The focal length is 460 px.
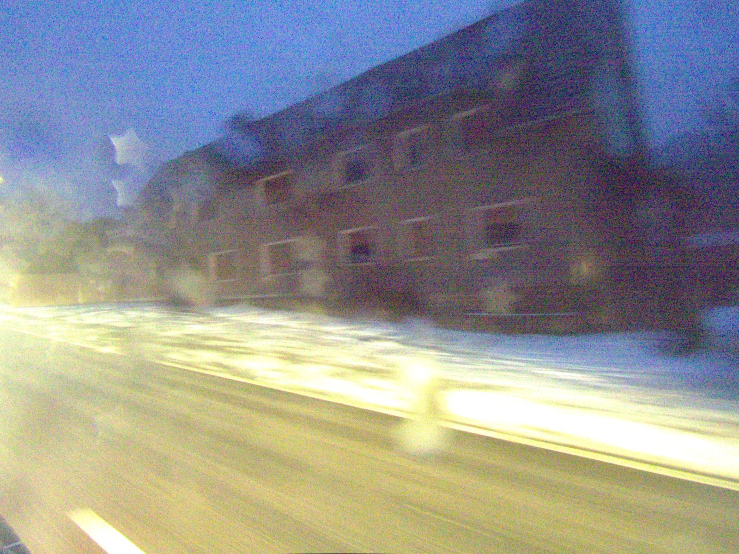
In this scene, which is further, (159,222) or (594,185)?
(159,222)

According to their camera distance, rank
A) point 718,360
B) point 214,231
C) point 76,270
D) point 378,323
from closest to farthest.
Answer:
point 718,360
point 378,323
point 214,231
point 76,270

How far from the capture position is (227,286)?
855 inches

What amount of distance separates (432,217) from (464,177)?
1.55 m

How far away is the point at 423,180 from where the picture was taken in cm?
1502

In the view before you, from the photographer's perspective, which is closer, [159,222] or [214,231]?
[214,231]

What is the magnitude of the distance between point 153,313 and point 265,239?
5.47 metres

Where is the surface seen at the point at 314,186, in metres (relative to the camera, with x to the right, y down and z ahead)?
(-2.16, -3.48, 18.07)

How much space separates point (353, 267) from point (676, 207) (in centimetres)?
1136

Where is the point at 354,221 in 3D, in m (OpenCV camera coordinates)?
(-0.55, -1.96, 16.86)

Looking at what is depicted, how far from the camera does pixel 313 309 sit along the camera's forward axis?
16293mm

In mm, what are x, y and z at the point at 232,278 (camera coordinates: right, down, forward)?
(-6593, 64, 21825)

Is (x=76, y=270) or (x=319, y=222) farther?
(x=76, y=270)

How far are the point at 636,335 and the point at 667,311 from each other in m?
6.45

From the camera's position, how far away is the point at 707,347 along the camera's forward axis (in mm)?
12887

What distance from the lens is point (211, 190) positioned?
2248cm

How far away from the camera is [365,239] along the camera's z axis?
54.7 feet

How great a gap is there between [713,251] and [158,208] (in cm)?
3945

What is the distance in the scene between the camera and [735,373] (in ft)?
25.9

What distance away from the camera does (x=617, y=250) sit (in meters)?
14.3

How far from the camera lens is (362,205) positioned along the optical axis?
16.6 metres

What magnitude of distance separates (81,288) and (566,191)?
29.5 m

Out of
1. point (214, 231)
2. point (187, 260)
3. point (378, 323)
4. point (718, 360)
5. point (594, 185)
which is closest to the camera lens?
point (718, 360)
